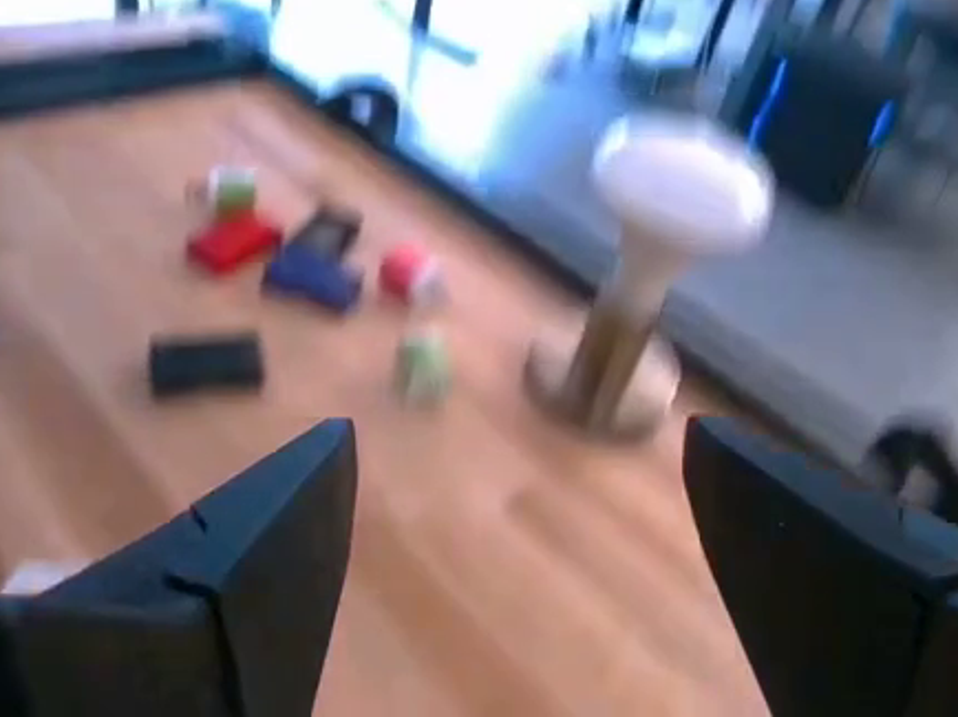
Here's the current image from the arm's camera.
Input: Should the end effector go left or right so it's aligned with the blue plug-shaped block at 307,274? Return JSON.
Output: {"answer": "left"}
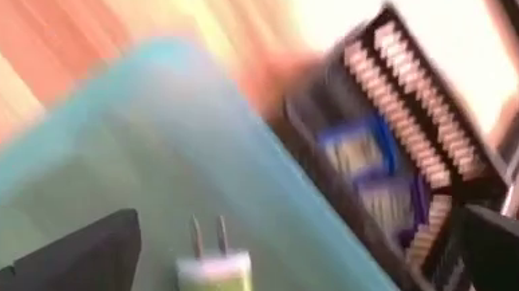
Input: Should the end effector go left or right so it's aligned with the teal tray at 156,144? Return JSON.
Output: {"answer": "left"}
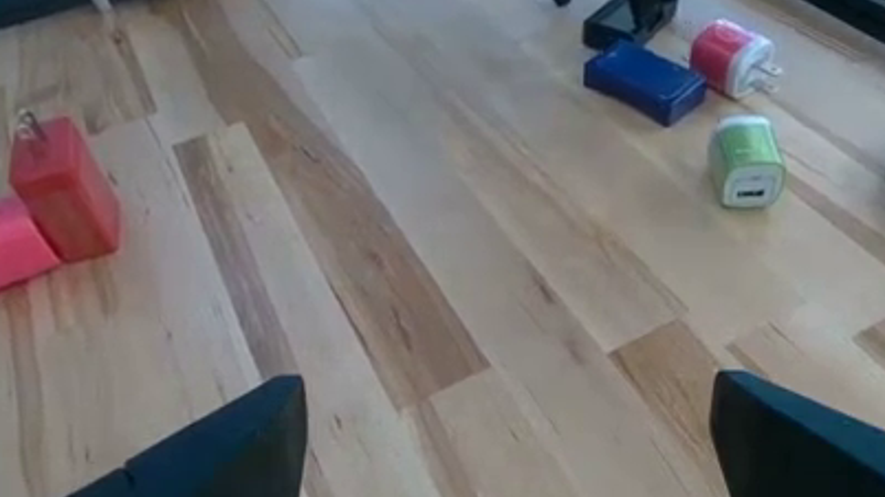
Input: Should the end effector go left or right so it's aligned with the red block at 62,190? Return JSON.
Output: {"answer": "left"}
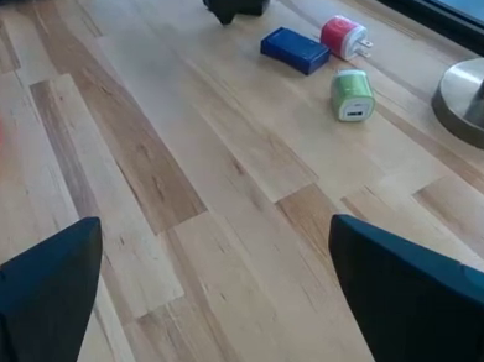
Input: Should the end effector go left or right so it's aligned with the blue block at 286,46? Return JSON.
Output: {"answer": "right"}
